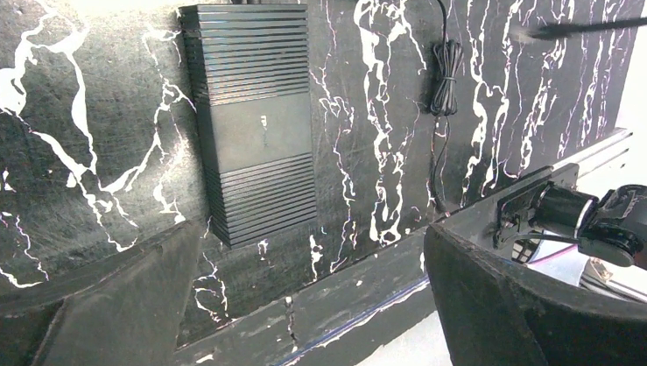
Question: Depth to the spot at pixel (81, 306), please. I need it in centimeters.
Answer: Approx. 7 centimeters.

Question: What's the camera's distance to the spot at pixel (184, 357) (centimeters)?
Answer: Approx. 27 centimeters.

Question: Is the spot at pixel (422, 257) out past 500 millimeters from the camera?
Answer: Nope.

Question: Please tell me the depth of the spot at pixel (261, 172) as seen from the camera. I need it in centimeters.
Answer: Approx. 23 centimeters.

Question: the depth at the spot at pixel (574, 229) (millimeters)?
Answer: Approx. 464 millimeters.

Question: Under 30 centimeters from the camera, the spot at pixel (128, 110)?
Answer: Yep.

